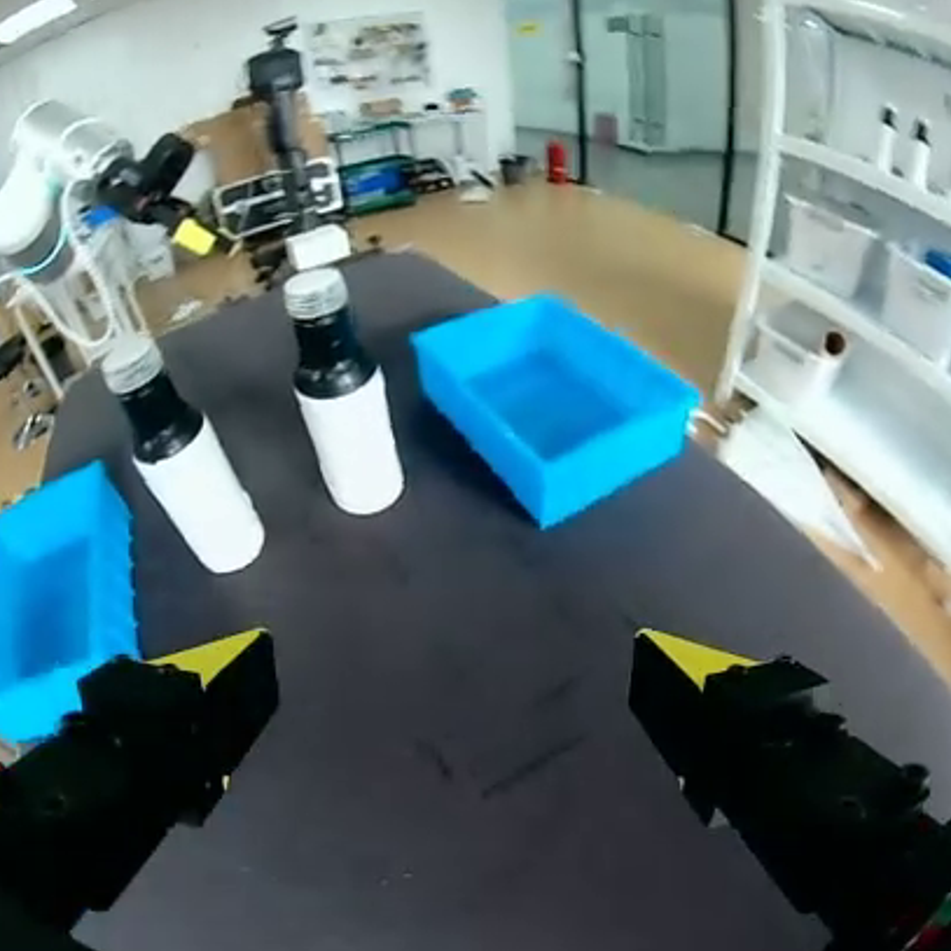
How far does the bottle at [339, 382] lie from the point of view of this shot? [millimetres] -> 323 millimetres
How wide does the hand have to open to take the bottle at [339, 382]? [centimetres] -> 6.4 centimetres
